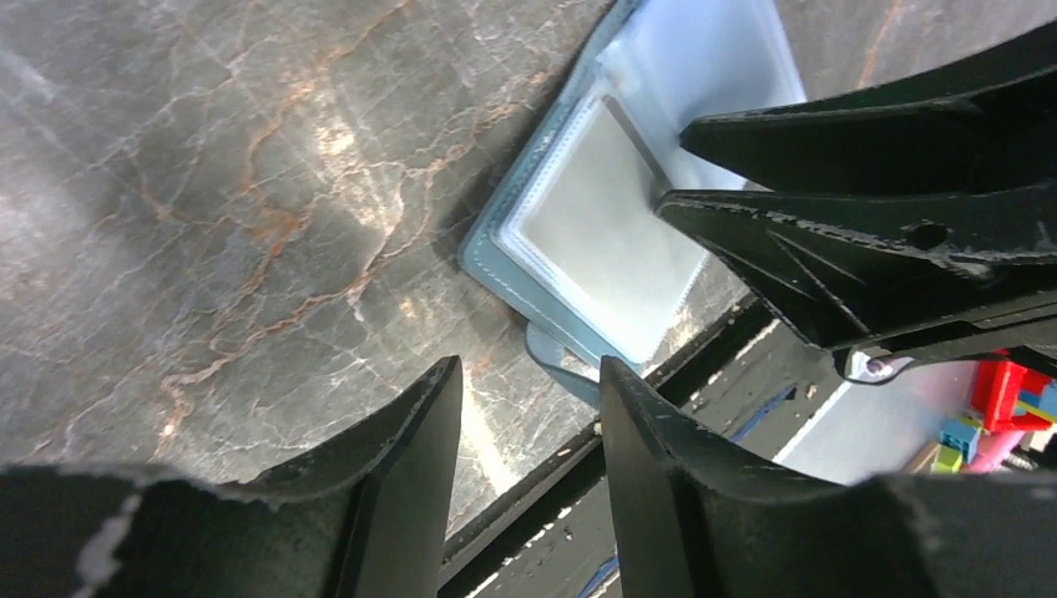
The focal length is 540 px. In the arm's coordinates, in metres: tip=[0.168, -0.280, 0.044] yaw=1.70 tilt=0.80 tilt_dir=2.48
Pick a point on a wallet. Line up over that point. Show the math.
Wallet: at (570, 249)
Spot straight below the gripper: (463, 326)
Gap right in the image ~ 0.031 m
Gap up in the image ~ 0.024 m
Image right, in the arm's axes = (cos(yaw), sin(yaw)) = (cos(1.70), sin(1.70)) = (-0.129, 0.992)
Image up, in the arm's axes = (-sin(yaw), cos(yaw)) = (-0.992, -0.129)
Move = gap right * image right + gap up * image up = 0.031 * (-0.129, 0.992) + 0.024 * (-0.992, -0.129) = (-0.028, 0.028) m
New position = tip + move = (0.168, -0.280) + (-0.028, 0.028) = (0.140, -0.252) m
Distance to move = sqrt((-0.028)**2 + 0.028**2) = 0.040 m
Lined up before the move (within 0.02 m)? 0.040 >= 0.02, so no
